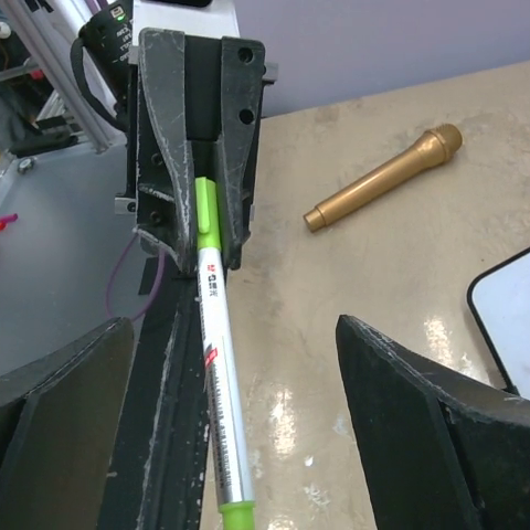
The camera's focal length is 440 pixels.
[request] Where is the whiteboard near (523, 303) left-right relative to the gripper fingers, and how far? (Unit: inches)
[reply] Right 10.5 in
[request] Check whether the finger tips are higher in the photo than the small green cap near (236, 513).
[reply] Yep
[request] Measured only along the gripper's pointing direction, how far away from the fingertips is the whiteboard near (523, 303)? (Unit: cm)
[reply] Approx. 15.2 cm
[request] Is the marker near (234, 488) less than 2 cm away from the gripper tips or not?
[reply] Nope
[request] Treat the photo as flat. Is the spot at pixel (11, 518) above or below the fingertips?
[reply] Below
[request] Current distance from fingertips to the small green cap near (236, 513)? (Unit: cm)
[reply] Approx. 5.8 cm
